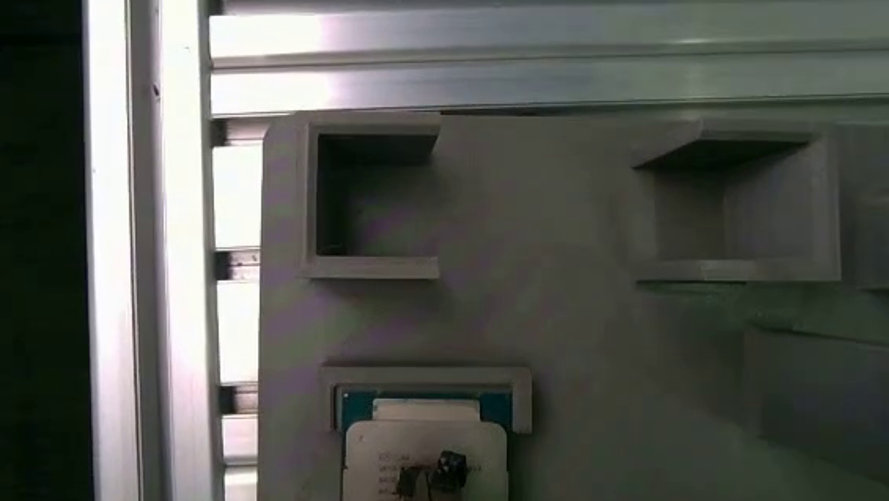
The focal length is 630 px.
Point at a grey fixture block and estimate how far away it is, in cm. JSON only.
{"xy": [741, 196], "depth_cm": 17.2}
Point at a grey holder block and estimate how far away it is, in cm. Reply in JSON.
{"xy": [343, 147], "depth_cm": 15.7}
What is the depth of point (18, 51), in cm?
101.8
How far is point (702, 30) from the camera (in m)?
0.192
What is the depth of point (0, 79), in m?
1.017
